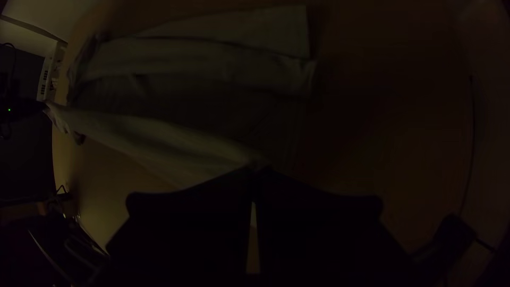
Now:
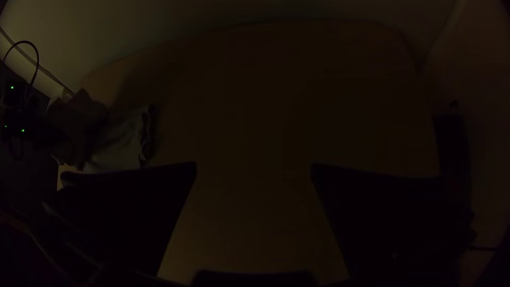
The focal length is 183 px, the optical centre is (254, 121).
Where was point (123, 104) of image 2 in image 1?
[117, 31]
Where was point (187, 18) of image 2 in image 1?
out of view
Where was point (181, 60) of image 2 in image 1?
out of view
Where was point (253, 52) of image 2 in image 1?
out of view
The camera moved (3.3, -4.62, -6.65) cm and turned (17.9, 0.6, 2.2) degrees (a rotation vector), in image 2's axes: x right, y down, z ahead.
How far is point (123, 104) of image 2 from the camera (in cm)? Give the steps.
In image 1: (117, 31)
Lens distortion: too large to triangulate
Depth by eye ≈ 39.1 cm
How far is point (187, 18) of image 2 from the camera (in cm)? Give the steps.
In image 1: out of view, so can't triangulate
Depth by eye ≈ 39.9 cm
